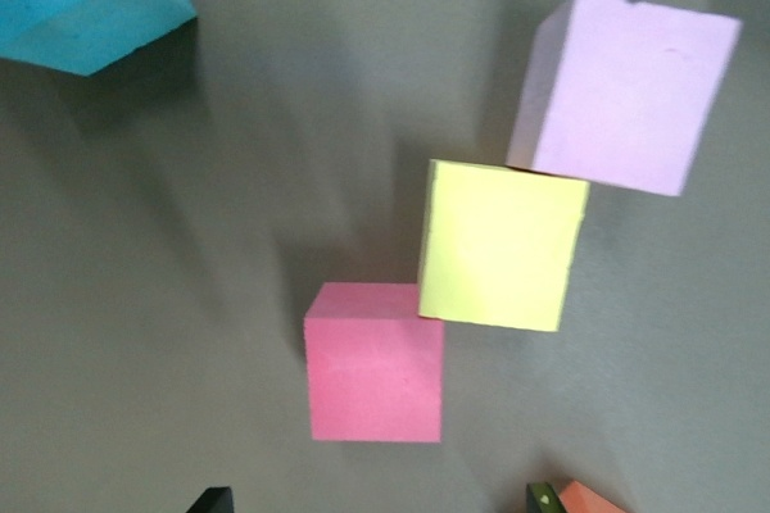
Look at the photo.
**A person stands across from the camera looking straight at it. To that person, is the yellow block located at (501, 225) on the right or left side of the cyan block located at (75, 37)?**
left

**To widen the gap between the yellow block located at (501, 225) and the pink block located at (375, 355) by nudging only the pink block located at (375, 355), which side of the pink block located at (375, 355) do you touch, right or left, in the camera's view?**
right

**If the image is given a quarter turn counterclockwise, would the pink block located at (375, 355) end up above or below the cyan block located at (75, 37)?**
above

